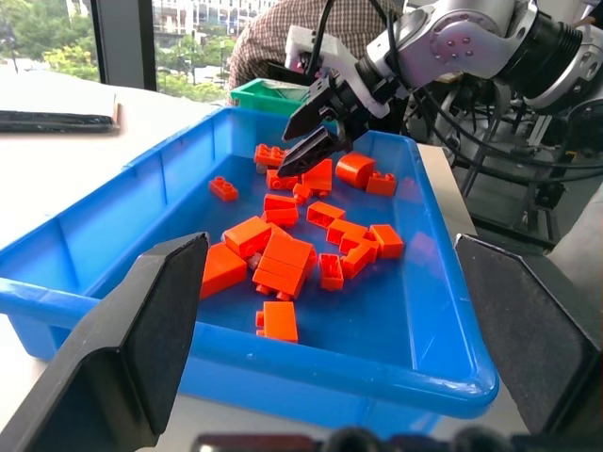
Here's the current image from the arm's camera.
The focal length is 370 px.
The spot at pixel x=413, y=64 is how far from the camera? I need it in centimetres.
28.8 centimeters
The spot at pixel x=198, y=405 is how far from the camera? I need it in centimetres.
17.1 centimeters
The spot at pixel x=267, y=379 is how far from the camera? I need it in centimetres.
15.1 centimeters
